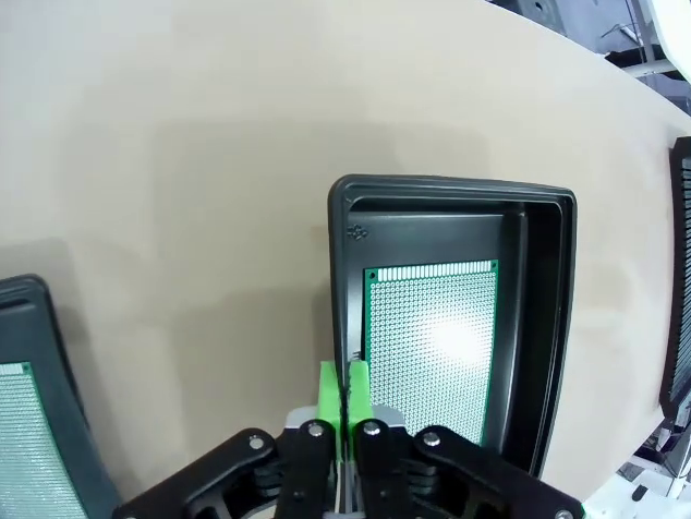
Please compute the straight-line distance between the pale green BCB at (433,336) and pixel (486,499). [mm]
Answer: approx. 97 mm
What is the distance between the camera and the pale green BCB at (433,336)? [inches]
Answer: approx. 6.8 in
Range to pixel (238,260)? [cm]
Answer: approx. 20.0 cm
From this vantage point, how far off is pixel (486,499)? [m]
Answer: approx. 0.078 m
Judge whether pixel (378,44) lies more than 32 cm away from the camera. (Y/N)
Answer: N
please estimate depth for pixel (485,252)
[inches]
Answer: approx. 7.0 in
